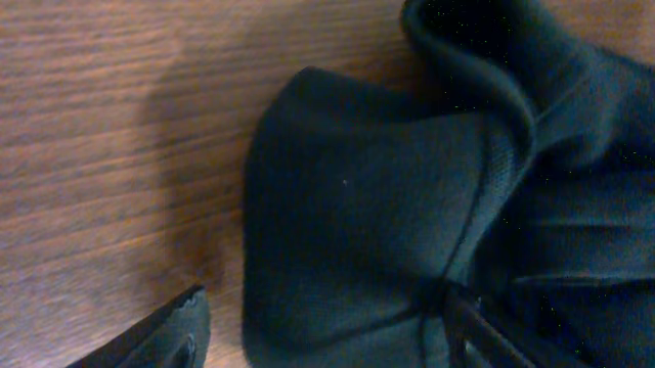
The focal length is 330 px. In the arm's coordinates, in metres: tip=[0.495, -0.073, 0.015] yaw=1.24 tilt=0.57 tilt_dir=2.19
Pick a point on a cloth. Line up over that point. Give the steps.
Cloth: at (483, 189)
Where the gripper would land: (325, 302)
Error right in the picture ≈ 0.036 m
Error up in the picture ≈ 0.033 m
Picture right, in the arm's axes = (cos(yaw), sin(yaw)) = (cos(1.24), sin(1.24)) = (0.325, 0.946)
Picture up, in the arm's axes = (-sin(yaw), cos(yaw)) = (-0.946, 0.325)
Move = error right × picture right + error up × picture up = 0.036 × (0.325, 0.946) + 0.033 × (-0.946, 0.325) = (-0.020, 0.045) m
Target = tip + move = (0.495, -0.073) + (-0.020, 0.045) = (0.475, -0.028) m
Distance to move = √((-0.020)² + 0.045²) = 0.049 m
Lined up before the move (within 0.02 m)? 0.049 ≥ 0.02, so no
